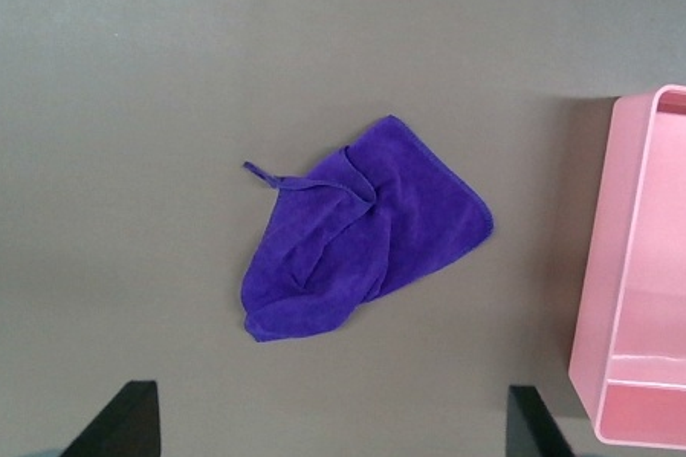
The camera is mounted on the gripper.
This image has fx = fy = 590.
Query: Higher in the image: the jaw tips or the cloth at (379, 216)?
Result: the cloth at (379, 216)
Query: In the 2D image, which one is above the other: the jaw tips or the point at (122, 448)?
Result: the jaw tips
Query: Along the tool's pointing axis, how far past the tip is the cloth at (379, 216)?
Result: 419 millimeters
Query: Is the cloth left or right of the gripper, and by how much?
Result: 16 millimeters to the right
